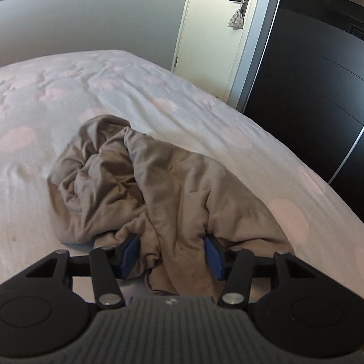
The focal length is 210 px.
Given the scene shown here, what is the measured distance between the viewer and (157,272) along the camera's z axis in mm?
148

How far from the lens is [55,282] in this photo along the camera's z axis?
58mm

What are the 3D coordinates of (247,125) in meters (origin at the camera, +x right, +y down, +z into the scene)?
(0.150, -0.129, 0.453)

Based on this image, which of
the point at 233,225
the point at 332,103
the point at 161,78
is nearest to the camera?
the point at 233,225

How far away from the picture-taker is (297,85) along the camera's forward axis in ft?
3.614

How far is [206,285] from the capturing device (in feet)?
0.463

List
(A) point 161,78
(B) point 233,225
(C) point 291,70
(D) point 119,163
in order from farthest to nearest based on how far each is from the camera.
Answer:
1. (C) point 291,70
2. (A) point 161,78
3. (D) point 119,163
4. (B) point 233,225

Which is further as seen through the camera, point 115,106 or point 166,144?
point 115,106

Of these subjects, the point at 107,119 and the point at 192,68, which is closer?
the point at 107,119

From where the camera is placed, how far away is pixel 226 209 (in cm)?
15.9

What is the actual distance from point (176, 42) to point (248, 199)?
2.162 metres

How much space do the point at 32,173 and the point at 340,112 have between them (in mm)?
1370

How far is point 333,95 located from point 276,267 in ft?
4.331

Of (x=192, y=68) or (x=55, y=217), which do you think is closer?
(x=55, y=217)

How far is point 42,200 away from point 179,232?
15.9 cm

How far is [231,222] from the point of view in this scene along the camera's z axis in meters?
0.154

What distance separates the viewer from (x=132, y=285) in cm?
15.8

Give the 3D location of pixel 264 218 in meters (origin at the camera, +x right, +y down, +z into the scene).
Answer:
(0.067, 0.029, 0.159)

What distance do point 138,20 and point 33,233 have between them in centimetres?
197.5

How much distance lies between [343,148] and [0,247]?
1416mm

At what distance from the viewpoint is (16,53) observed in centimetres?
102.1

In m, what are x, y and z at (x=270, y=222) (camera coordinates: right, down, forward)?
(0.071, 0.032, 0.156)

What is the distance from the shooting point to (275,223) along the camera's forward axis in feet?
0.517
